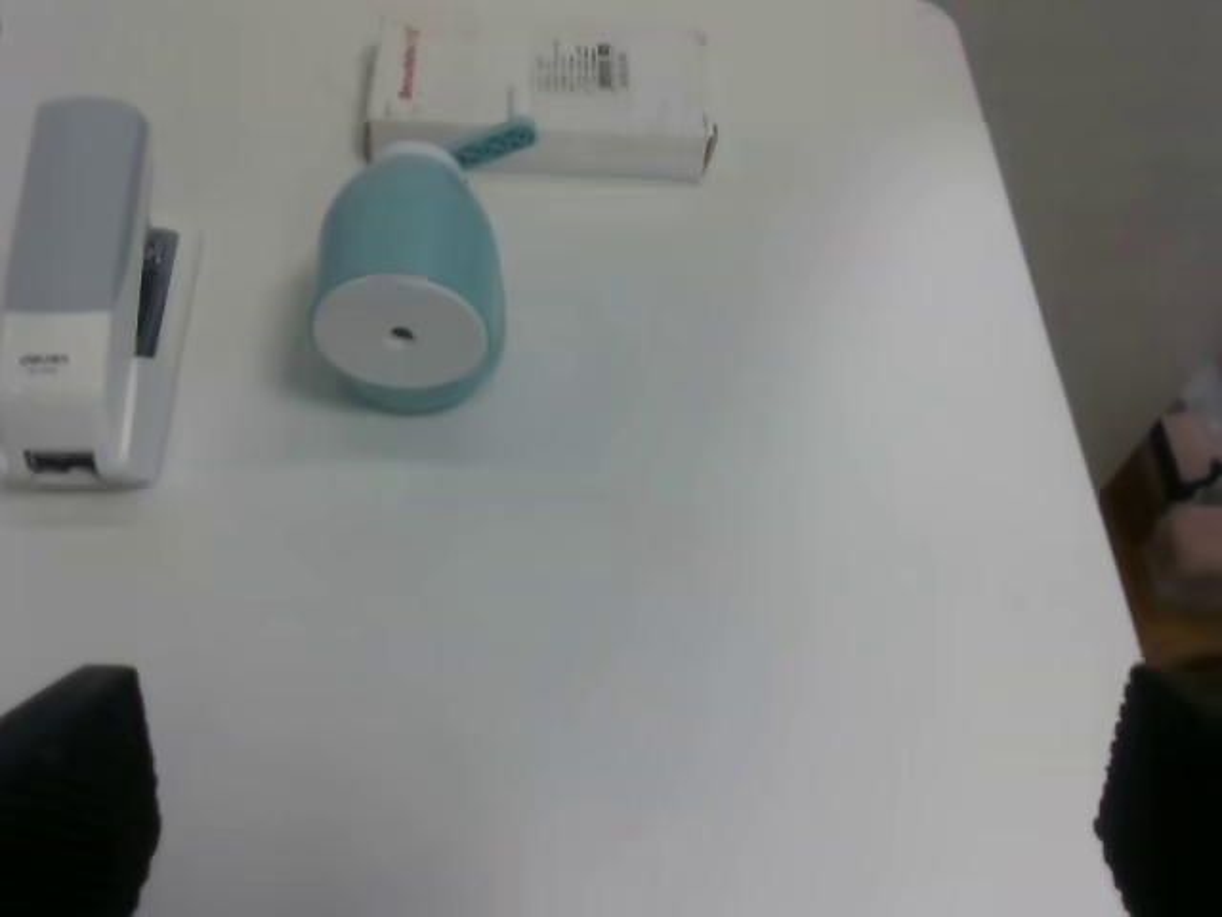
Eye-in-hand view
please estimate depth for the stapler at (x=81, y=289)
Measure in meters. About 0.391 m.
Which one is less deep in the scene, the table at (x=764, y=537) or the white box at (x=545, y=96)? The table.
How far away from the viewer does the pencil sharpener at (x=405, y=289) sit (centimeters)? About 38.0 cm.
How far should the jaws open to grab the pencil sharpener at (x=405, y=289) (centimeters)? About 6.4 cm.
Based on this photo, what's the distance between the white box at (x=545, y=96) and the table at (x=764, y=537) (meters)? About 0.226 m.
